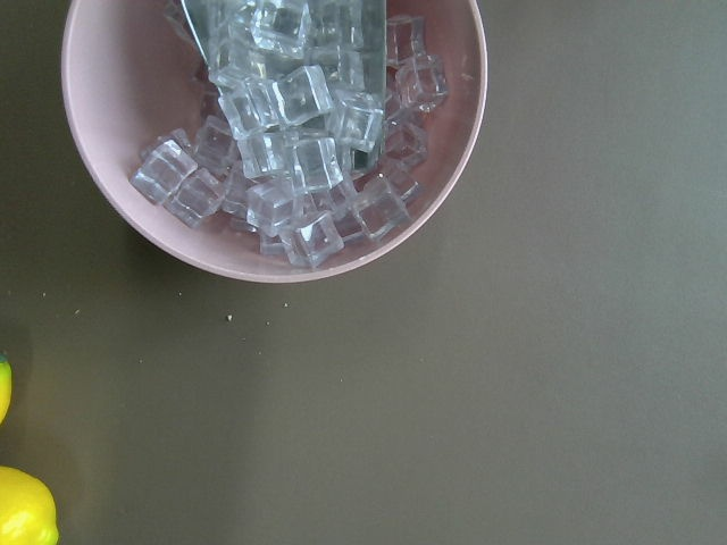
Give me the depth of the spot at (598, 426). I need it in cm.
I'd estimate 34.9 cm.
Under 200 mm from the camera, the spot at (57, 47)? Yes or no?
no
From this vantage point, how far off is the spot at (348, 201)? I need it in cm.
Roughly 27.3 cm from the viewpoint.
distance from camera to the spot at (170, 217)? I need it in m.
Depth: 0.278 m.
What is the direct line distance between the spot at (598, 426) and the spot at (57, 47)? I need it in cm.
Looks like 43.3 cm.
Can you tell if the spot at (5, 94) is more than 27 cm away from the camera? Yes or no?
yes
